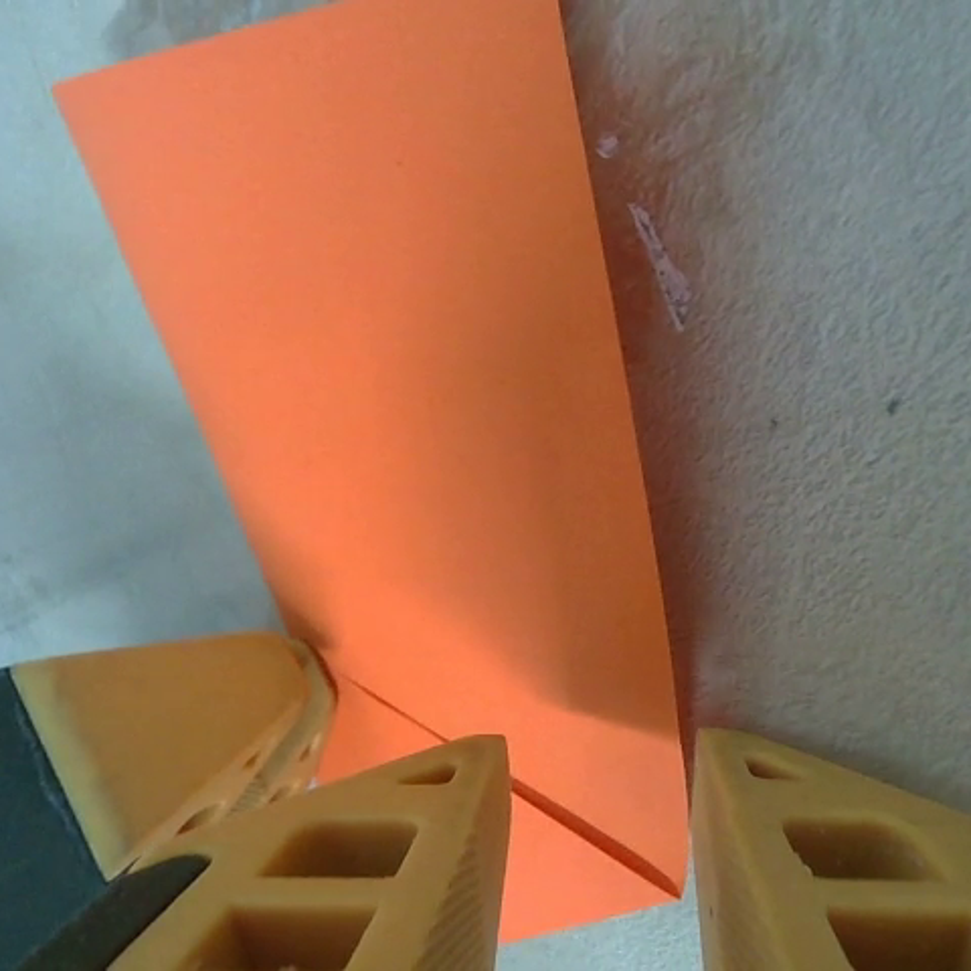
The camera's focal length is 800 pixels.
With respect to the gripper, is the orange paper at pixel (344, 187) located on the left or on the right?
left

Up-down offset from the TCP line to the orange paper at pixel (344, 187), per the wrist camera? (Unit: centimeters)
You need 6.1 centimeters up.

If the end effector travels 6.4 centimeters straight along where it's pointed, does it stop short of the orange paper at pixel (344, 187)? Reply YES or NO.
NO

